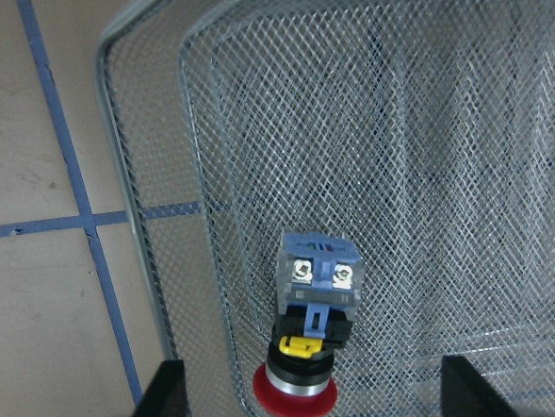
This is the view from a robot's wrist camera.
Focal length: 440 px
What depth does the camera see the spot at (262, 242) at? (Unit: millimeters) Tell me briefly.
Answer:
The distance between the lens and the spot at (262, 242) is 349 millimeters.
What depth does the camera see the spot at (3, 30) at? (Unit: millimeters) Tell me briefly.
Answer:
The distance between the lens and the spot at (3, 30) is 301 millimeters.
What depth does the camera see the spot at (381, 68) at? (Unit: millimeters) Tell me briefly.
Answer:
The distance between the lens and the spot at (381, 68) is 303 millimeters.
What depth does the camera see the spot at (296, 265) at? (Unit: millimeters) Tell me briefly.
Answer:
The distance between the lens and the spot at (296, 265) is 216 millimeters.
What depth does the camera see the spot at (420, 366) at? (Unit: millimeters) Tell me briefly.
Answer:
The distance between the lens and the spot at (420, 366) is 380 millimeters.
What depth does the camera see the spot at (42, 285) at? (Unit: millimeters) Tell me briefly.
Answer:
The distance between the lens and the spot at (42, 285) is 369 millimeters.
